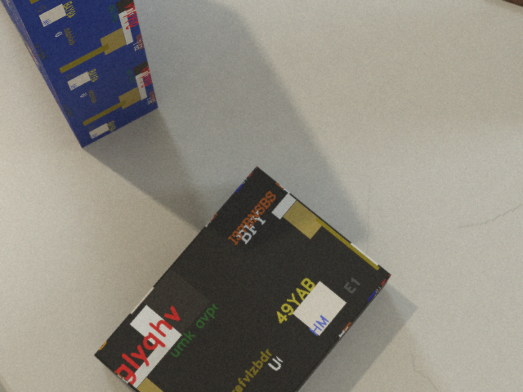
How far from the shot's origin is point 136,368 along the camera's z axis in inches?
18.60

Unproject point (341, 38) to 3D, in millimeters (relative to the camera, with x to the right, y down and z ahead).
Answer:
(32, -62, 528)

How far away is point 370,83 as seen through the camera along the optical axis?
1.720ft

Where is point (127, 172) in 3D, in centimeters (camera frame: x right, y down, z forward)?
(-5.1, -0.9, 51.5)

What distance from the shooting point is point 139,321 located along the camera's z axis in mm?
476

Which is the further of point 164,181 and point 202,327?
point 164,181

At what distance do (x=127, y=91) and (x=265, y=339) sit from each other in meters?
0.102

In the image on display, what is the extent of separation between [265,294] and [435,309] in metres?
0.069

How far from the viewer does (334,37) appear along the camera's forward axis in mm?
528

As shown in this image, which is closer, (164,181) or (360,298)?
(360,298)

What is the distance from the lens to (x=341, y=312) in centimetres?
47.8

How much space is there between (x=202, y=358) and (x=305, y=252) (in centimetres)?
5.3

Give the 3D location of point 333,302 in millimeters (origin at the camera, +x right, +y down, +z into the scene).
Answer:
(25, 38, 478)

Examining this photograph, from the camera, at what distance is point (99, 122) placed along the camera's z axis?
49.9cm

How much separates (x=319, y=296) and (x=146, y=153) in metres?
0.092

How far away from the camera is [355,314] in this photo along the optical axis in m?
0.477

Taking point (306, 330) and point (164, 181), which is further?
point (164, 181)

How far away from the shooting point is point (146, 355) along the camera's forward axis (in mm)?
474

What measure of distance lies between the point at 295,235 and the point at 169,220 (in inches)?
2.16

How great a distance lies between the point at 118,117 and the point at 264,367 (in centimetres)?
11.0

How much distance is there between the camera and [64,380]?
1.631ft
